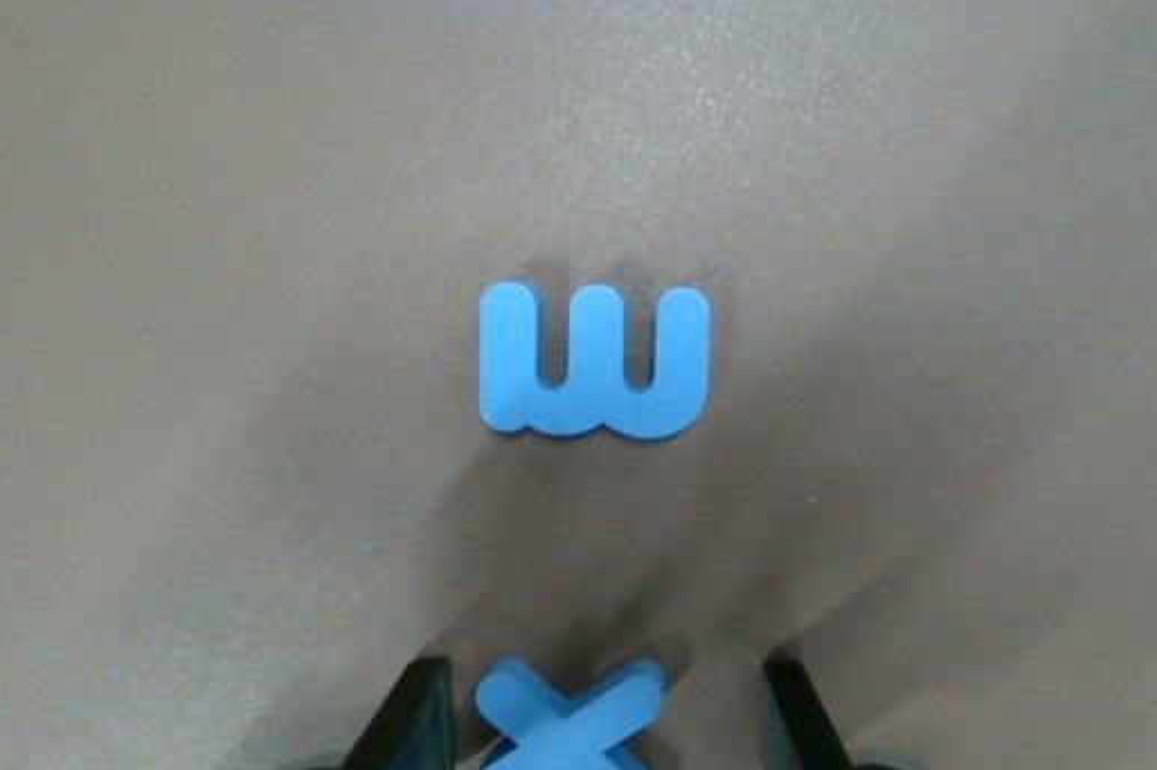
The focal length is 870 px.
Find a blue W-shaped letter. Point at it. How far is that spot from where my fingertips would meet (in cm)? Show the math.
Where the fingertips would meet: pixel (606, 697), depth ≈ 16.4 cm
Blue W-shaped letter: pixel (597, 397), depth ≈ 13.8 cm
Ahead = object depth - fingertip depth = 13.8 - 16.4 = -2.6 cm
Right of the fingertips ≈ 0.0 cm
Down from the fingertips ≈ -5.7 cm
Total distance = √(ahead² + right² + down²) = √((-2.6)² + 0.0² + (-5.7)²) = 6.3 cm
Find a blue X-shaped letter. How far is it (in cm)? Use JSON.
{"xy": [561, 741], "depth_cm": 14.5}
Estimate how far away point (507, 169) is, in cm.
14.0
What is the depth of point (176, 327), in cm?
14.4
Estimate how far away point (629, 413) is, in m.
0.139
